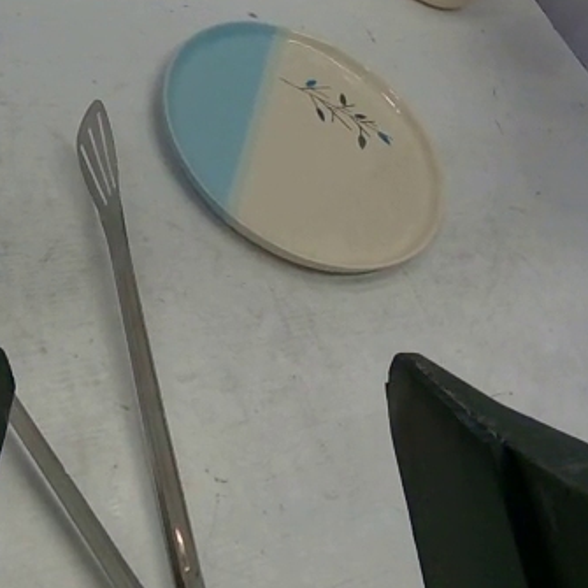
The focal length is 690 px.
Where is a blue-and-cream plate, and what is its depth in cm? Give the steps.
Position in the image: (322, 178)
Opposite edges: (172, 58), (429, 242)
Size in pixels = sqrt((429 - 172)**2 + (242 - 58)**2) = 316 px
Real size ~ 20.7 cm
Distance = focal length * real size / size in pixels = 690 * 20.7 / 316 = 45.2 cm
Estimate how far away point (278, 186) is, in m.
0.433
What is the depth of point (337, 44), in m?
0.549
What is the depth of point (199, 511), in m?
0.318
